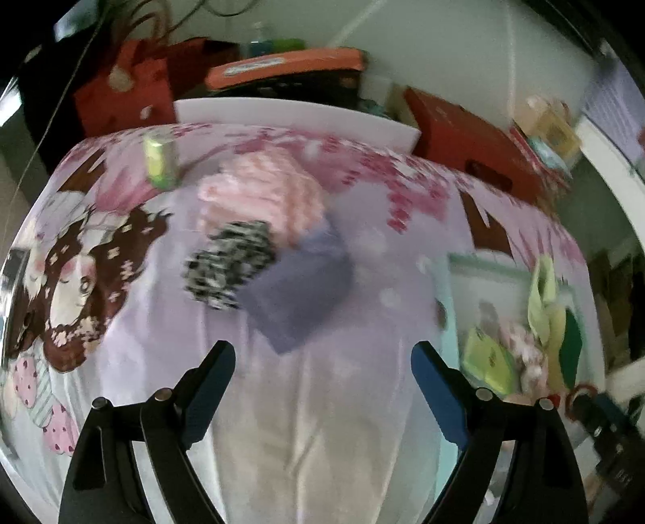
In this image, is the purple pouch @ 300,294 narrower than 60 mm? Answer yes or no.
no
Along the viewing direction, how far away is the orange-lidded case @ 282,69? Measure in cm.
Close to 25.6 cm.
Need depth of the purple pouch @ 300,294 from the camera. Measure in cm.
Around 15.9 cm.
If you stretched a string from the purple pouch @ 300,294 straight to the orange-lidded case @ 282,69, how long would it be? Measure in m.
I get 0.323 m.
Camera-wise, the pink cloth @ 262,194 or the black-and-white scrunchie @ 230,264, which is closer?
The black-and-white scrunchie is closer.
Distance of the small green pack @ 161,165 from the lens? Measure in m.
It's about 0.202 m away.
